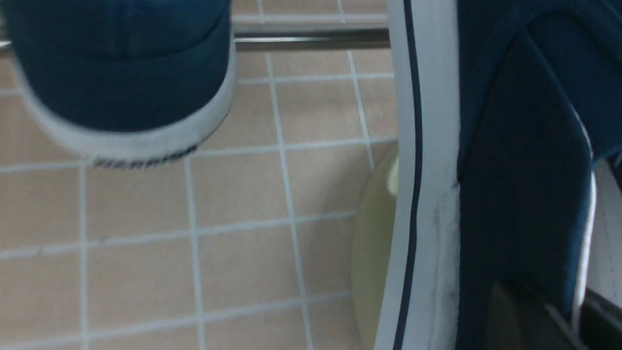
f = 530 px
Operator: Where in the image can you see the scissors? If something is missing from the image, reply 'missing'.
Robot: missing
